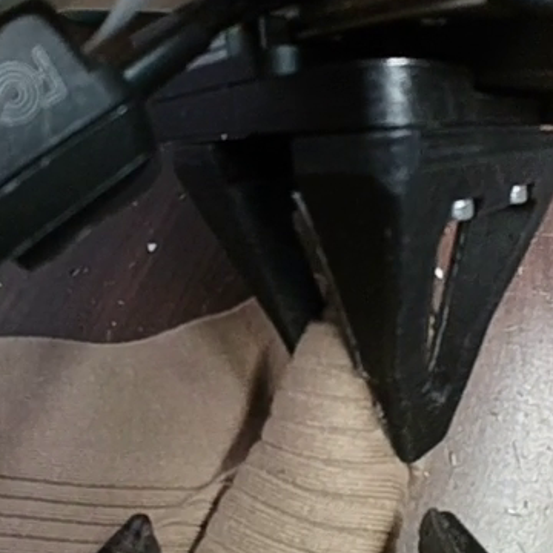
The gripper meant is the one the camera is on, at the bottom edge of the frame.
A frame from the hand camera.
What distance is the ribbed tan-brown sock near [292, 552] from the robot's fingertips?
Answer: 0.4 centimeters
